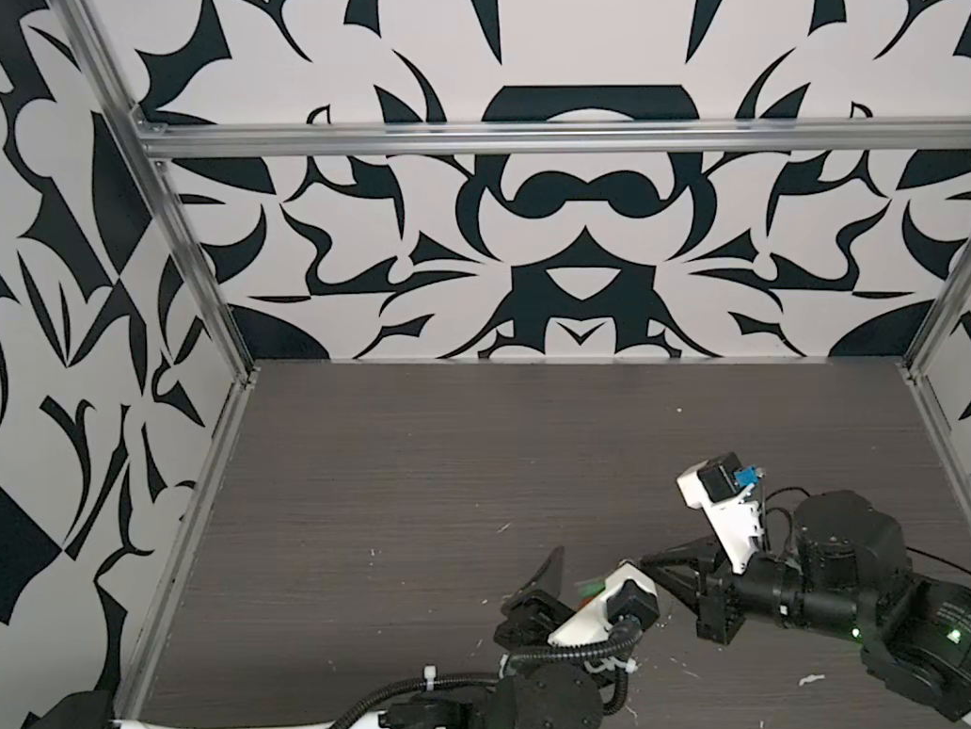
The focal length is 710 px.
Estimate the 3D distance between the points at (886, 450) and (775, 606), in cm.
67.2
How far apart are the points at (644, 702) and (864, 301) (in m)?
0.763
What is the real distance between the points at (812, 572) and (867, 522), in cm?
5.6
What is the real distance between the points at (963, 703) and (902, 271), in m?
0.849
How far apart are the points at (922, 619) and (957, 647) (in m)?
0.028
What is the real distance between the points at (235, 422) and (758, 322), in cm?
90.9
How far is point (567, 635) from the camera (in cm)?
58.4
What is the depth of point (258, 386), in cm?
121.7
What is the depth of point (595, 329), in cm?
122.7
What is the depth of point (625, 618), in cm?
53.7
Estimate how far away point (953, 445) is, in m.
1.187
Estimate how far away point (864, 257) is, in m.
1.124
